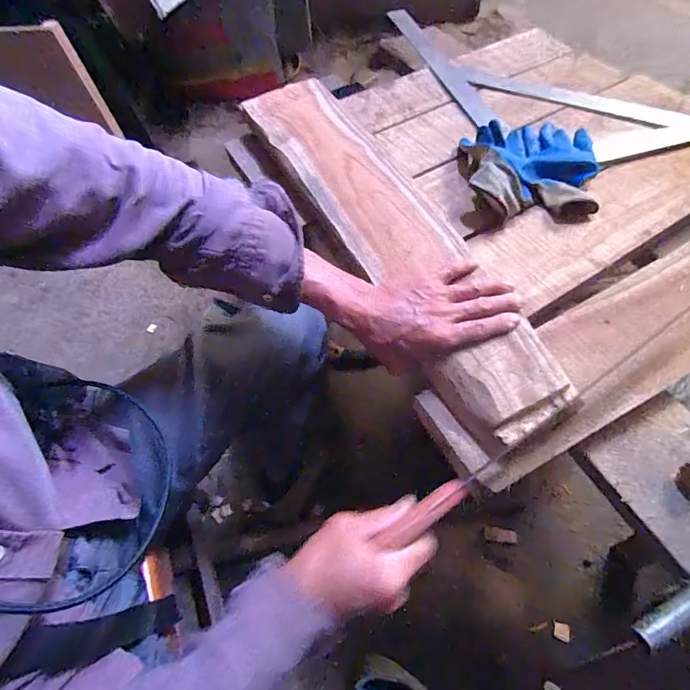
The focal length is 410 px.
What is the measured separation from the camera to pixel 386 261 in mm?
487

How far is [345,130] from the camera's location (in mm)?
620

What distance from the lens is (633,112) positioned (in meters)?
0.661

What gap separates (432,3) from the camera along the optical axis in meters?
1.308

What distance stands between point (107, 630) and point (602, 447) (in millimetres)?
528

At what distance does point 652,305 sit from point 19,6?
1.454 metres

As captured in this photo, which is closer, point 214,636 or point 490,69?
point 214,636

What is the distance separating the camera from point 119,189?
31.2 cm

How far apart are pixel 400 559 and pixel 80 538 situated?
296 millimetres

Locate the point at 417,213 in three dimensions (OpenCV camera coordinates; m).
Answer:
(0.093, -0.169, 0.524)

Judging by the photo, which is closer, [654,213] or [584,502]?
[654,213]

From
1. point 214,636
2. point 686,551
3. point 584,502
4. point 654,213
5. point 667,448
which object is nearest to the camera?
point 214,636

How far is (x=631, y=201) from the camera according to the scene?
570 mm

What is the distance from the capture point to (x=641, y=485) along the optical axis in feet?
1.347

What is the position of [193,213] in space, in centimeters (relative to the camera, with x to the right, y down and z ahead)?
(-13.0, -11.3, 35.2)

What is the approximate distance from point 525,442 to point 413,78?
676 mm

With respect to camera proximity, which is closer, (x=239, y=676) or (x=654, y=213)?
(x=239, y=676)

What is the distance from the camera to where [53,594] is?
34.5cm

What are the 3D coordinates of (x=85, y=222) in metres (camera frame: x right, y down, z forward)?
(-0.192, -0.090, 0.302)

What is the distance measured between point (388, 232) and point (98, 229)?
0.318 metres

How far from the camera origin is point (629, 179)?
0.588 m

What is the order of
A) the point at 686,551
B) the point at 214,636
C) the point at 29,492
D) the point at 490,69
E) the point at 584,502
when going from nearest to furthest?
the point at 29,492 → the point at 214,636 → the point at 686,551 → the point at 490,69 → the point at 584,502

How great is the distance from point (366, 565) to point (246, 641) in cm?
10.3
